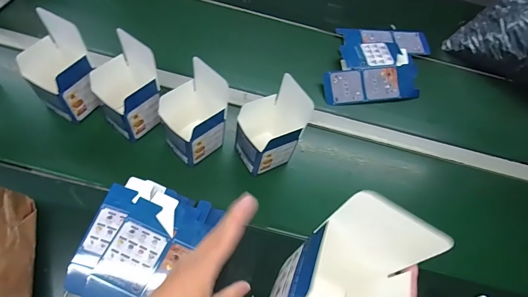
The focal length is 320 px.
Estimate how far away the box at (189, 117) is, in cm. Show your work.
Edges: (193, 57), (193, 165)
Real size ≈ 19.7 cm
Size in pixels = 165 - 57 = 108 px
Distance from the camera = focal length · real size / size in pixels = 320 · 19.7 / 108 = 58.4 cm
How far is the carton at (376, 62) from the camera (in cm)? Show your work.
Edges: (324, 73), (418, 73)
Real size ≈ 23.3 cm
Size in pixels = 418 - 324 = 94 px
Distance from the camera = focal length · real size / size in pixels = 320 · 23.3 / 94 = 79.3 cm
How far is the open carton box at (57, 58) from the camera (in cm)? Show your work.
Edges: (37, 7), (79, 121)
Real size ≈ 22.1 cm
Size in pixels = √((79 - 37)² + (121 - 7)²) = 121 px
Distance from the camera = focal length · real size / size in pixels = 320 · 22.1 / 121 = 58.4 cm
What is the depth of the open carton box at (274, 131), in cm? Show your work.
Edges: (238, 153), (311, 99)
Real size ≈ 16.7 cm
Size in pixels = √((311 - 238)² + (153 - 99)²) = 91 px
Distance from the camera = focal length · real size / size in pixels = 320 · 16.7 / 91 = 58.7 cm
